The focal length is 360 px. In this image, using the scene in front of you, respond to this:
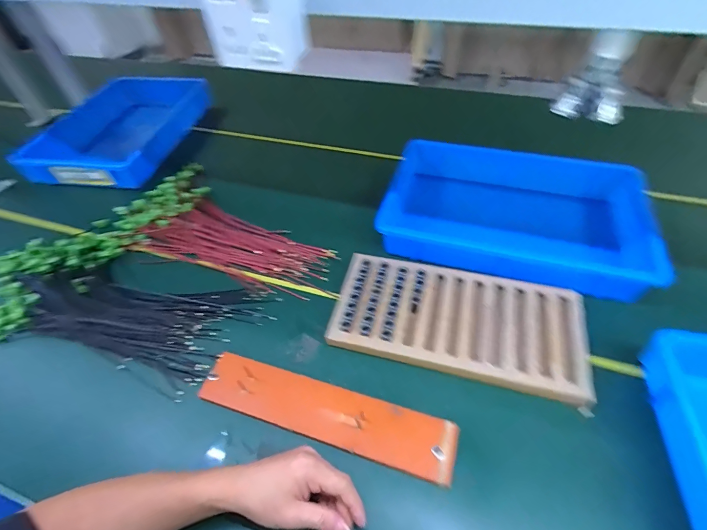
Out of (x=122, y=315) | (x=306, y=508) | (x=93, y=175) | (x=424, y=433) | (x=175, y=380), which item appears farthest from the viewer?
(x=93, y=175)

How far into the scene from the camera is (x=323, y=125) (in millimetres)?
1219

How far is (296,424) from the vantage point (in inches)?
18.68

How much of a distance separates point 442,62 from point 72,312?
2399mm

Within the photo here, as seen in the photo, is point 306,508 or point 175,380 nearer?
point 306,508

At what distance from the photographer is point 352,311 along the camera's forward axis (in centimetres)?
55.2

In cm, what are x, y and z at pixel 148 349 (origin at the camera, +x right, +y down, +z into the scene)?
(-30.4, 12.5, 53.9)

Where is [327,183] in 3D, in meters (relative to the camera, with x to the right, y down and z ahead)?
(-0.075, -0.234, 1.049)

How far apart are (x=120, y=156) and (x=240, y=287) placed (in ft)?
1.69

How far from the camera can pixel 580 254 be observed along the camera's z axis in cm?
59.4

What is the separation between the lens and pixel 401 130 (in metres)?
1.28

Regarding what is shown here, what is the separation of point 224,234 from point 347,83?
678 millimetres

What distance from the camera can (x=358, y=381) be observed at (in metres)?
0.51

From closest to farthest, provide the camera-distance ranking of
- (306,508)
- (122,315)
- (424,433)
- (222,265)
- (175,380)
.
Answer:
1. (306,508)
2. (424,433)
3. (175,380)
4. (122,315)
5. (222,265)

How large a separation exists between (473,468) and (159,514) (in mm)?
361

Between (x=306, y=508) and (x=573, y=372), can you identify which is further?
(x=573, y=372)

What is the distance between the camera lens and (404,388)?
502mm

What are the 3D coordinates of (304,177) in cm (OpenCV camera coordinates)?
(-13.7, -24.4, 101.6)

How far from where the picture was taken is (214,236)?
0.67 meters

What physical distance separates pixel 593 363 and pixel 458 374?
19.1 centimetres

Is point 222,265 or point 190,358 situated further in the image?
point 222,265

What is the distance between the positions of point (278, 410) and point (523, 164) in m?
0.64

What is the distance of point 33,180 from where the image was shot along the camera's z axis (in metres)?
0.75
